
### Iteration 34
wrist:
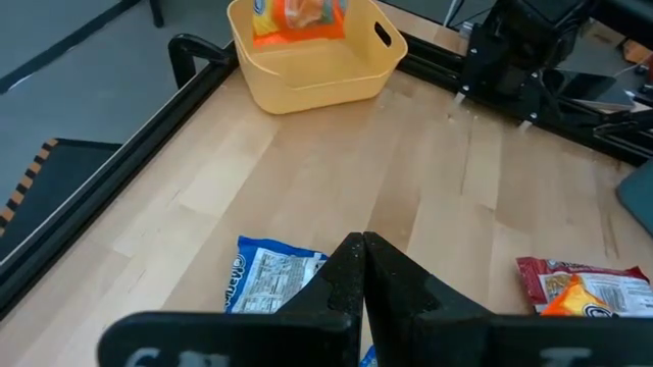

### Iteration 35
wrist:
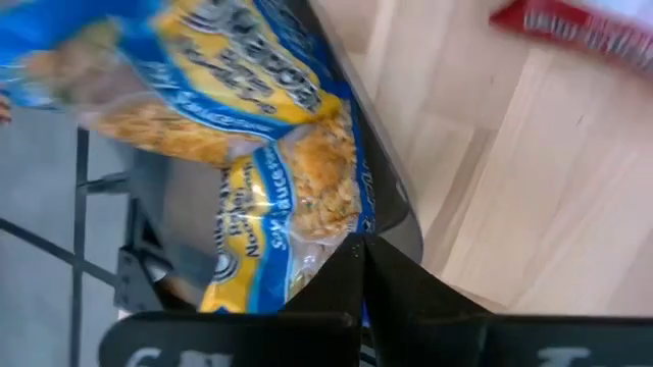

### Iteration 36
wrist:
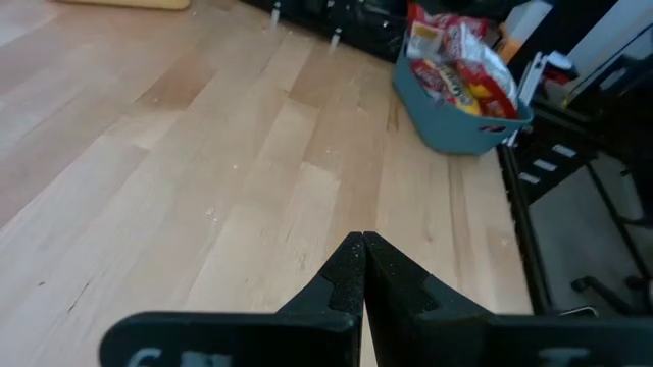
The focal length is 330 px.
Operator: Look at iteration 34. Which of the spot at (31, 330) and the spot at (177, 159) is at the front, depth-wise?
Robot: the spot at (31, 330)
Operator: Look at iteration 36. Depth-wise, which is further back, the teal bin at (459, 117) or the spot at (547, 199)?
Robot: the spot at (547, 199)
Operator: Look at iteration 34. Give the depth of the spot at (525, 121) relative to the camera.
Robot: 19.1 inches
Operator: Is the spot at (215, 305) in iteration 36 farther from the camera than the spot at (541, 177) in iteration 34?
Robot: no
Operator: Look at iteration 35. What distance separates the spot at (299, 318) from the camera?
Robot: 1.4 inches
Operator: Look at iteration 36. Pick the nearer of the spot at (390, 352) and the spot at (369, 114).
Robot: the spot at (390, 352)
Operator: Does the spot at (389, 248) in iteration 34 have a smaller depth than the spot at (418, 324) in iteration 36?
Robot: no
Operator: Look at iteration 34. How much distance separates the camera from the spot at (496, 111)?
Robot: 19.9 inches
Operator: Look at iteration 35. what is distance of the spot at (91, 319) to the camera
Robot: 64.4 inches
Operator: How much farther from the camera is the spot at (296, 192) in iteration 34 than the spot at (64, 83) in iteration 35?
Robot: 9.0 inches
